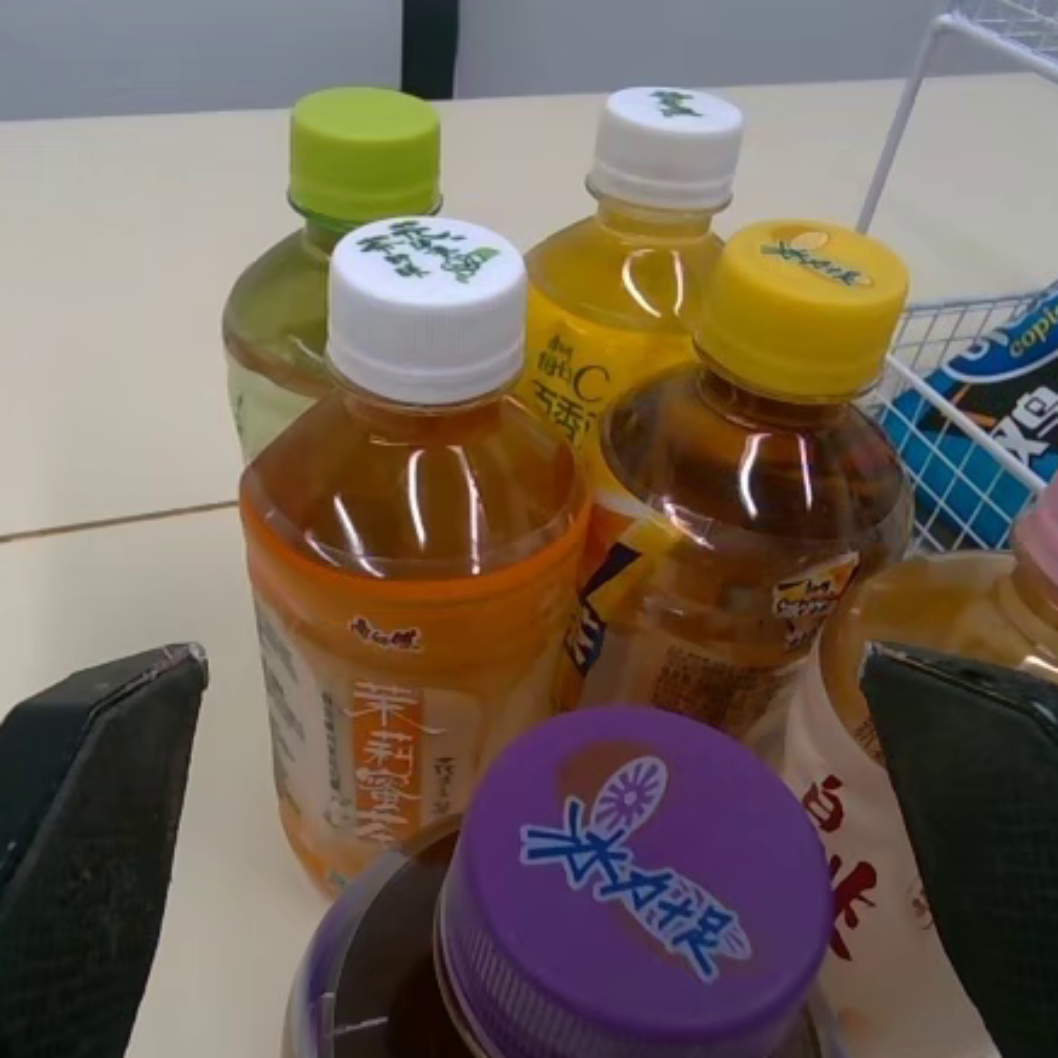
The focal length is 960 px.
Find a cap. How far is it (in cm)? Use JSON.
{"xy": [635, 901], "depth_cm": 7.6}
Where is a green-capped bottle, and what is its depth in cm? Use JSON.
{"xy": [361, 144], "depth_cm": 17.8}
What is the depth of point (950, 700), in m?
0.087
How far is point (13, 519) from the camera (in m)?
0.326
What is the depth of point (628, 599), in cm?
17.3
